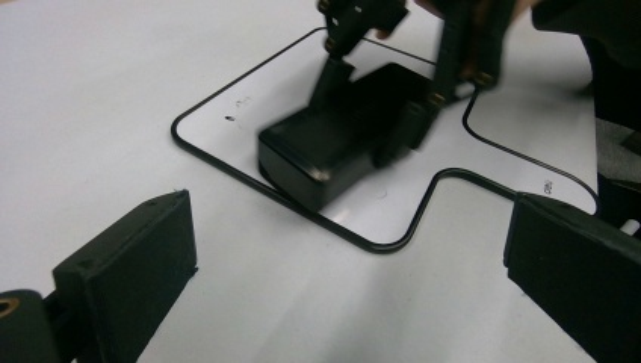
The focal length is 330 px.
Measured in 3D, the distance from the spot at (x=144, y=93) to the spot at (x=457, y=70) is 21 cm.
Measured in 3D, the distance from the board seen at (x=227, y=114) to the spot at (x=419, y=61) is 18 cm.
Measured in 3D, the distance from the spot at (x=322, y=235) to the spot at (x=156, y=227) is 11 cm.
